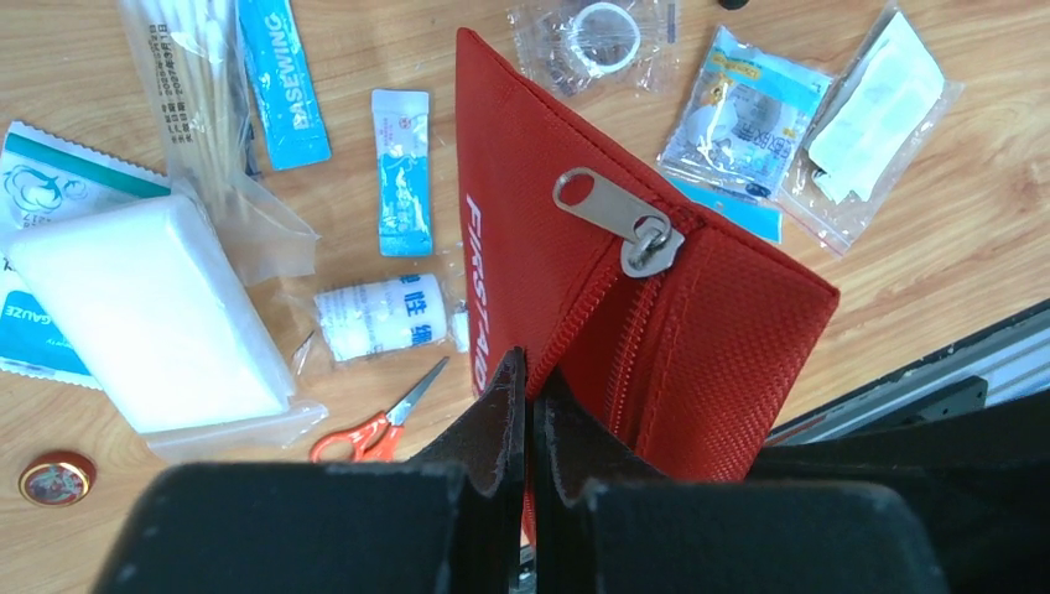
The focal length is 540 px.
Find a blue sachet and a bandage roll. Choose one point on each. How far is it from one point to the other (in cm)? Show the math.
Blue sachet: at (403, 168), depth ≈ 24.3 cm
Bandage roll: at (377, 317), depth ≈ 23.7 cm
Gap across the image ≈ 6.8 cm
Depth gap = 24.3 − 23.7 = 0.6 cm
Straight-line distance = √(gap across the image² + depth gap²) = √(6.8² + 0.6²) = 6.8 cm
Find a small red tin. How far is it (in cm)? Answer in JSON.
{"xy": [56, 477], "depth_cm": 23.7}
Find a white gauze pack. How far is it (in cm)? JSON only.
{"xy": [150, 316], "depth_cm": 20.2}
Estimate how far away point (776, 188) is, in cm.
30.4
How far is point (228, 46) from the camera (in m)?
0.200
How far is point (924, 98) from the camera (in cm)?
32.5
